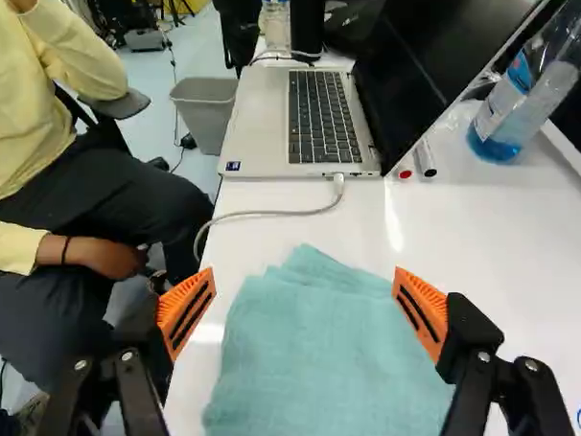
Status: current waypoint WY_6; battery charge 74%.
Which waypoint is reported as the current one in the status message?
WY_6
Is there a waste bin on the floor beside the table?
Yes, there is.
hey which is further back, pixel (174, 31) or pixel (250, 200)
Pixel (174, 31).
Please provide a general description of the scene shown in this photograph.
A teal cloth lies on a white table between the orange-tipped fingers of a gripper. Beyond it are a laptop with a cable plugged in, two markers and a clear bottle containing blue liquid. A person in a yellow top and dark trousers is seated to the left of the table.
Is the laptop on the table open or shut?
The laptop is open.
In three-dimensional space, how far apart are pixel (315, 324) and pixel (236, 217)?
~155 millimeters.
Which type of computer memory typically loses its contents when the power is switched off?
RAM (random-access memory)
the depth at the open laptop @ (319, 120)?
~373 millimeters.
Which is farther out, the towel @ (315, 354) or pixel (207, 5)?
Pixel (207, 5).
